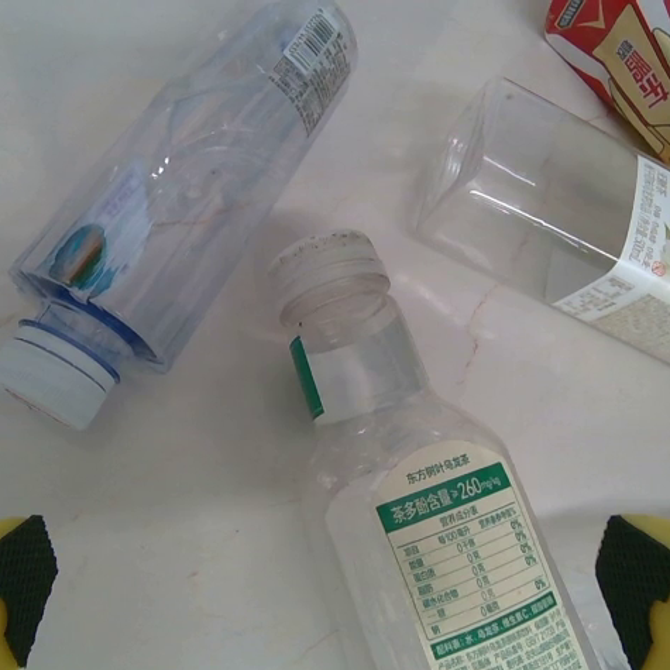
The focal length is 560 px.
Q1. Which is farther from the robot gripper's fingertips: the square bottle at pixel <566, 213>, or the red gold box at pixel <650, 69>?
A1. the red gold box

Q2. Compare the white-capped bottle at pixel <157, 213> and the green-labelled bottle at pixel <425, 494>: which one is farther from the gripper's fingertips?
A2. the white-capped bottle

